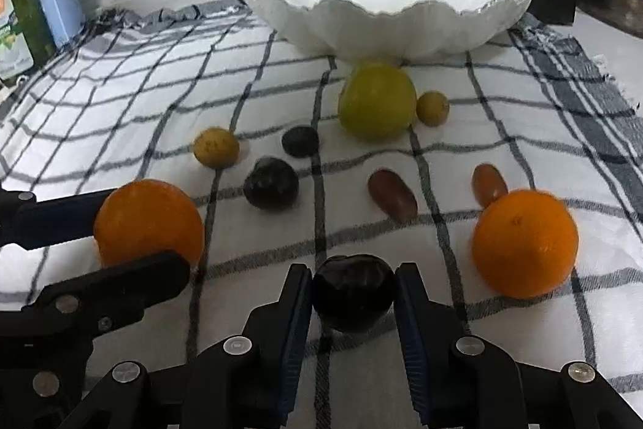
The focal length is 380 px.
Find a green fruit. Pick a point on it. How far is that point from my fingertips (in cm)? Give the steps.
Where the fingertips would meet: pixel (356, 276), depth: about 12.9 cm
Green fruit: pixel (376, 105), depth: about 20.8 cm
Ahead = object depth - fingertip depth = 20.8 - 12.9 = 7.9 cm
Right of the fingertips: about 1.2 cm
Down from the fingertips: about -7.3 cm
Total distance = sqrt(ahead^2 + right^2 + down^2) = sqrt(7.9^2 + 1.2^2 + (-7.3)^2) = 10.8 cm
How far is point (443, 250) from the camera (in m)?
0.171
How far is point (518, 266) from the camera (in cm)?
13.3
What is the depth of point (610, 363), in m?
0.118
